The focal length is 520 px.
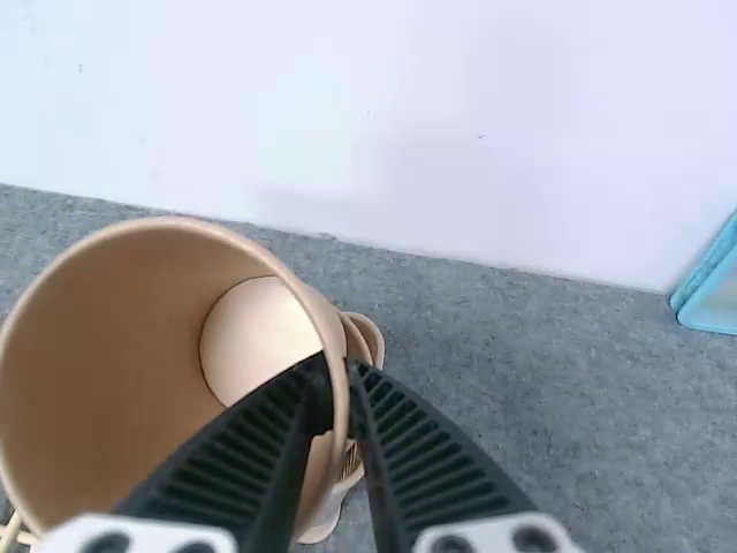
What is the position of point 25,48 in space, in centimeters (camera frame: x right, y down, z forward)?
(-24.2, -15.6, 35.3)

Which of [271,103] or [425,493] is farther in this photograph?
[271,103]

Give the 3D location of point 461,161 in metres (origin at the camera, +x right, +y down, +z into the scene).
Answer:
(0.061, -0.086, 0.389)

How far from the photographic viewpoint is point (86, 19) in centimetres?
33.5

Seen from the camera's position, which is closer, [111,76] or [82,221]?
[111,76]

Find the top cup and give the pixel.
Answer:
(128, 347)

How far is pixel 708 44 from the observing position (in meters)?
0.304

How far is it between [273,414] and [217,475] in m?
0.018

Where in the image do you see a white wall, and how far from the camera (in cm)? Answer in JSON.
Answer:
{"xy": [461, 104], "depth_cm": 35.4}

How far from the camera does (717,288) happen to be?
0.420 m

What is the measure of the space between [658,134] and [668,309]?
166 mm

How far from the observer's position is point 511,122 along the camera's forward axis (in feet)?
1.180

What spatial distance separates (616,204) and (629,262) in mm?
69

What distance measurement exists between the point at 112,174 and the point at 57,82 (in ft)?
0.270

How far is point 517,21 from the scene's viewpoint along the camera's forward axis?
12.19 inches

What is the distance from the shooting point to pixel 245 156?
0.405 metres

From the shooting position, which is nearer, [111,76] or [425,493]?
[425,493]

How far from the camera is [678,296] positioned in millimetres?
442

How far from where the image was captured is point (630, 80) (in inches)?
12.89
